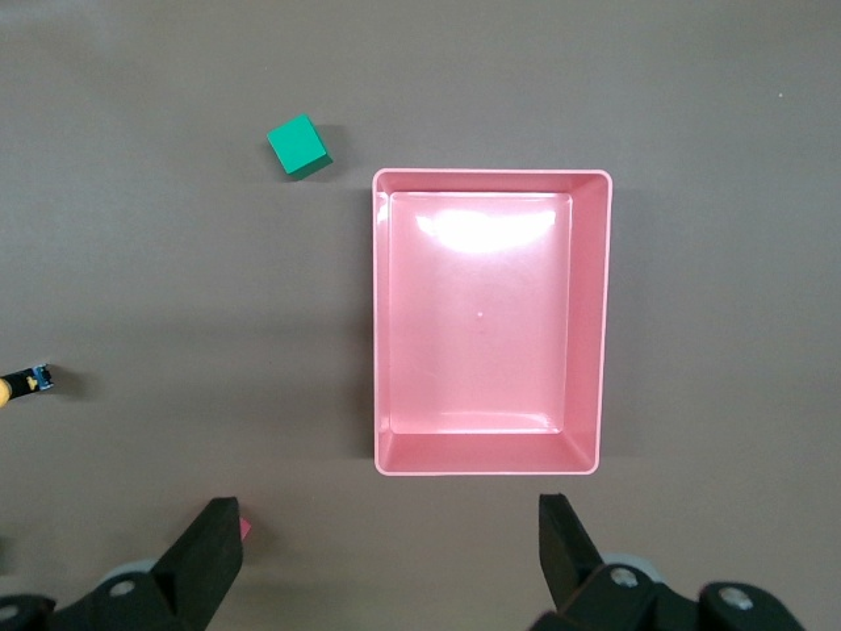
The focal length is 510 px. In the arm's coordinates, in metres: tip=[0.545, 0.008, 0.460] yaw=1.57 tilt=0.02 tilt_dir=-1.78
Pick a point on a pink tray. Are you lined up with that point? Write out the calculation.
Pink tray: at (489, 452)
Spot straight below the gripper: (417, 324)
Gap right in the picture ≈ 0.082 m
Gap up in the picture ≈ -0.144 m
Picture right, in the arm's axes = (cos(yaw), sin(yaw)) = (cos(1.57), sin(1.57)) = (0.001, 1.000)
Picture up, in the arm's axes = (-sin(yaw), cos(yaw)) = (-1.000, 0.001)
Move = gap right × picture right + gap up × picture up = 0.082 × (0.001, 1.000) + (-0.144) × (-1.000, 0.001) = (0.144, 0.082) m
Target = tip + move = (0.545, 0.008) + (0.144, 0.082) = (0.689, 0.090) m
Length of the move = √(0.144² + 0.082²) = 0.166 m
Lined up (within 0.02 m)? 0.166 ≥ 0.02, so no
